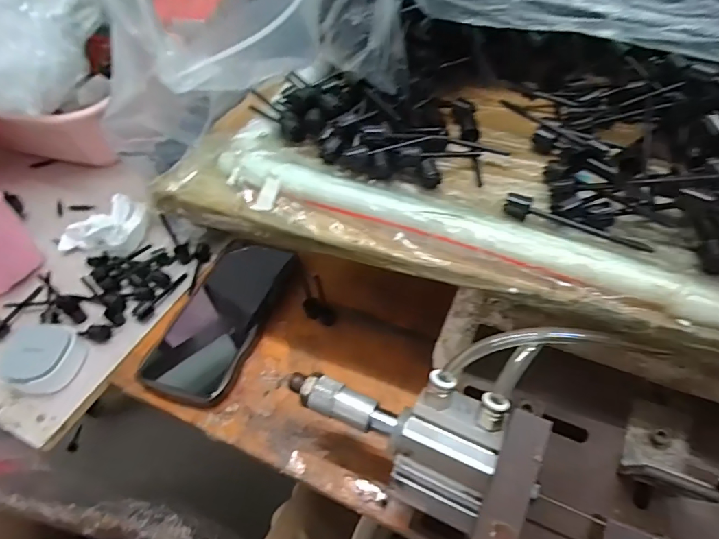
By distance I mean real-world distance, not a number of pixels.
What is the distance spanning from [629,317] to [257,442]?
26.9cm

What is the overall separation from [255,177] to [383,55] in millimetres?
124

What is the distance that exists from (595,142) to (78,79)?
21.63 inches

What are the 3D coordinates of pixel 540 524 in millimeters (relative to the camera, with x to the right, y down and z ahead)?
(113, 159, 272)

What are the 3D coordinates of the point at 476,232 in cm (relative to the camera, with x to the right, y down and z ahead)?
(6.9, -2.2, 25.7)

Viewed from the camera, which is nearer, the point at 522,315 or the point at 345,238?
the point at 345,238

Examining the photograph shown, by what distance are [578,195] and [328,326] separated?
23.2 centimetres

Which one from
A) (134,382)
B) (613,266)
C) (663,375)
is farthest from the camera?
(134,382)

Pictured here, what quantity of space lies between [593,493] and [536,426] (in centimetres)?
8.8

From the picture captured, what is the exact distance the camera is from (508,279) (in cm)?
25.0

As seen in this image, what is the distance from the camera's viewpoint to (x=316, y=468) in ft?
1.07

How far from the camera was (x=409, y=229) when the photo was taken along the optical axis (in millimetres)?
273

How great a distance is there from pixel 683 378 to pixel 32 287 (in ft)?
1.85

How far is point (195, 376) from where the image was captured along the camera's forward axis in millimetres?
386

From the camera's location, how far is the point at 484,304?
1.116 feet

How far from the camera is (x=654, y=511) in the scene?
25.7cm

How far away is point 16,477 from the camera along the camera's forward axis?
66.9 centimetres

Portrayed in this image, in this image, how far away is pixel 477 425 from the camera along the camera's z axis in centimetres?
24.5

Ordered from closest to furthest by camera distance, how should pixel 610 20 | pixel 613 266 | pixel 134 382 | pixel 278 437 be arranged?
pixel 613 266, pixel 610 20, pixel 278 437, pixel 134 382

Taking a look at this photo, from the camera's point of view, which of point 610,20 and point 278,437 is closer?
point 610,20

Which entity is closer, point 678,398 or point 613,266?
point 613,266

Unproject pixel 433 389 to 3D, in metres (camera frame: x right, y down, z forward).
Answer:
(0.042, 0.067, 0.248)

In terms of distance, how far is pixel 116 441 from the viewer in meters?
1.08
